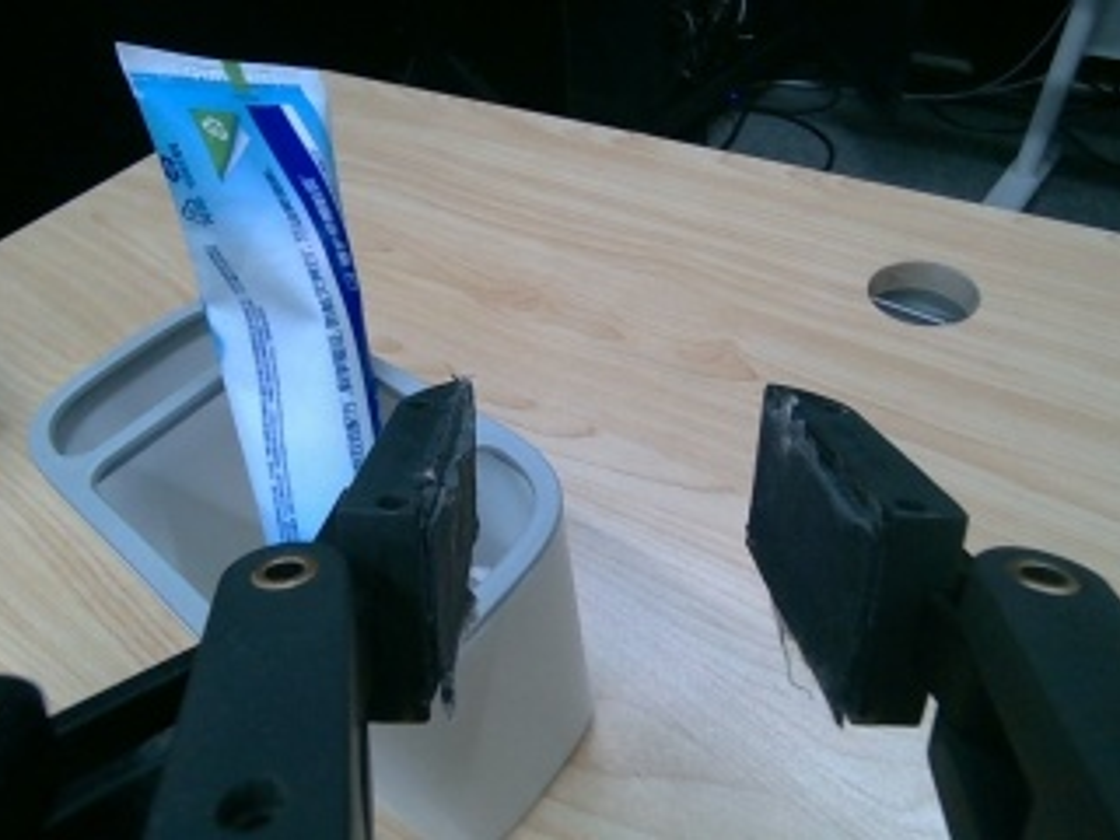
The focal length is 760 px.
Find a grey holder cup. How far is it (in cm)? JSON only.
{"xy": [138, 453], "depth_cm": 20.1}
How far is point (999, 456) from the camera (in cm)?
29.2
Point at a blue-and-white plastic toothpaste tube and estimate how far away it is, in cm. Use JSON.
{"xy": [232, 113], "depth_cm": 17.7}
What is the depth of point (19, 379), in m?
0.41
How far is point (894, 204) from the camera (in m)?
0.41
